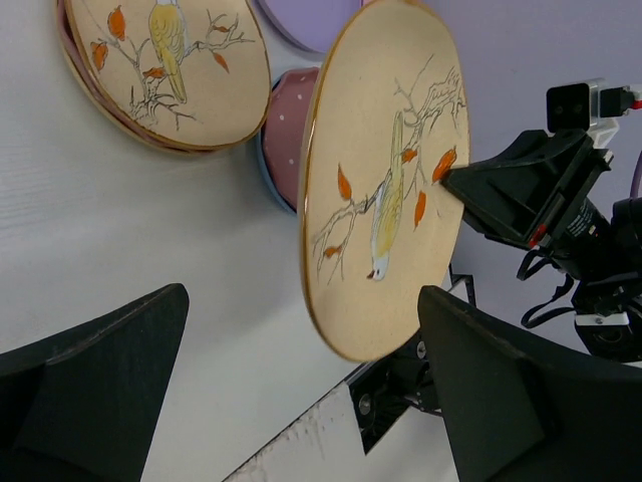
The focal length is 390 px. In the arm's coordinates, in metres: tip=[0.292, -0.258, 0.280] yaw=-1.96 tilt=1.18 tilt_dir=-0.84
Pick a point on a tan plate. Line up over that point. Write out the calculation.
Tan plate: at (388, 114)
Spot straight below the gripper: (89, 286)
Error right in the image ≈ 0.068 m
Error up in the image ≈ 0.095 m
Image right, in the arm's axes = (cos(yaw), sin(yaw)) = (cos(-1.96), sin(-1.96)) = (-0.379, -0.925)
Image up, in the arm's axes = (-sin(yaw), cos(yaw)) = (0.925, -0.379)
Move = error right · image right + error up · image up = 0.068 · (-0.379, -0.925) + 0.095 · (0.925, -0.379) = (0.062, -0.099) m
New position = tip + move = (0.292, -0.258) + (0.062, -0.099) = (0.354, -0.357) m
Length of the move = √(0.062² + (-0.099)²) = 0.117 m
Lined up before the move (within 0.02 m)? 0.117 ≥ 0.02, so no
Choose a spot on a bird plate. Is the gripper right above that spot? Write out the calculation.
Bird plate: at (175, 69)
Spot straight below the gripper: (89, 286)
Error right in the image ≈ 0.044 m
Error up in the image ≈ 0.193 m
Image right, in the arm's axes = (cos(yaw), sin(yaw)) = (cos(-1.96), sin(-1.96)) = (-0.379, -0.925)
Image up, in the arm's axes = (-sin(yaw), cos(yaw)) = (0.925, -0.379)
Move = error right · image right + error up · image up = 0.044 · (-0.379, -0.925) + 0.193 · (0.925, -0.379) = (0.162, -0.114) m
New position = tip + move = (0.292, -0.258) + (0.162, -0.114) = (0.454, -0.372) m
Length of the move = √(0.162² + (-0.114)²) = 0.198 m
Lined up (within 0.02 m)? 0.198 ≥ 0.02, so no
